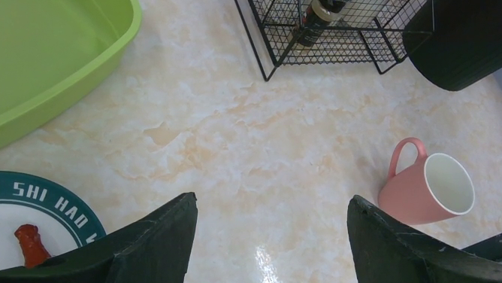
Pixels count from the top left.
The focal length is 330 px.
Distance from the claw tips to the lime-green tub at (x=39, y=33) is estimated at 39 cm.
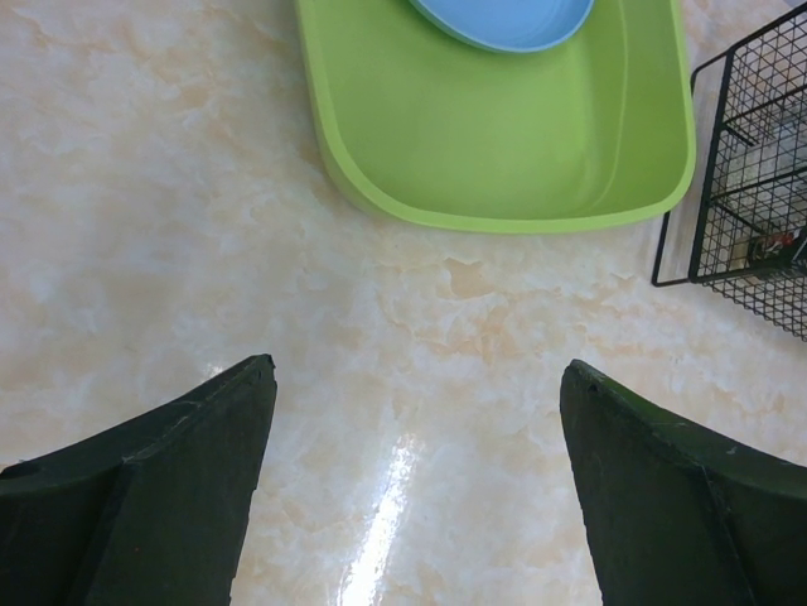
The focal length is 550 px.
Distance from the claw tips to the blue plate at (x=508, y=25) is estimated at 35 cm.
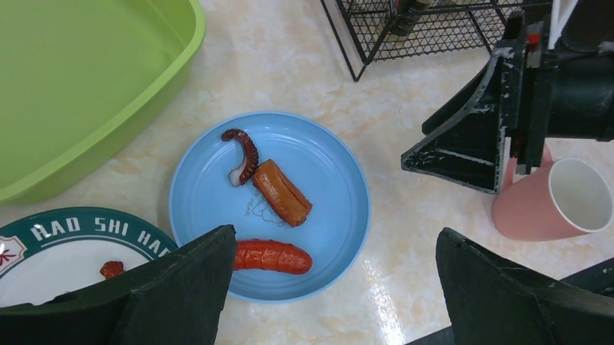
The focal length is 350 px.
Distance from the claw tips to the green tub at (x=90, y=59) is estimated at 37 cm.
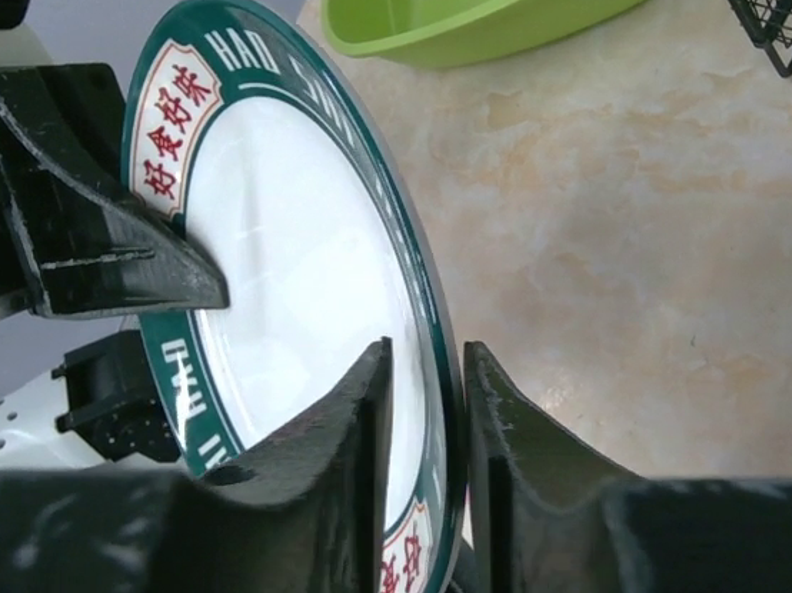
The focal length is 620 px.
Distance from the claw tips to the plate at (x=253, y=157) is estimated at 10 cm.
